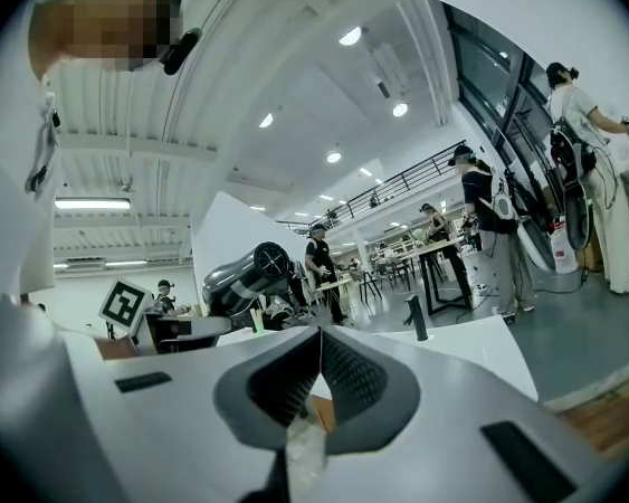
Range to the spot at pixel (216, 257) in feet?
10.1
Say the depth of the spot at pixel (323, 143). Answer in feet.
19.0
What is the depth value of the spot at pixel (314, 141) in feet?
18.4
Tell me: the spot at pixel (260, 120) or the spot at pixel (360, 321), which is nearer the camera?
spot at pixel (260, 120)
Can you tell if the spot at pixel (365, 259) is closer to the camera than the spot at pixel (406, 293)? (Y/N)
N
How far is the spot at pixel (406, 293) from the spot at pixel (360, 321) in feet?
4.2
Distance of the spot at pixel (323, 143) relative to the spot at pixel (365, 259) in feet?
16.1
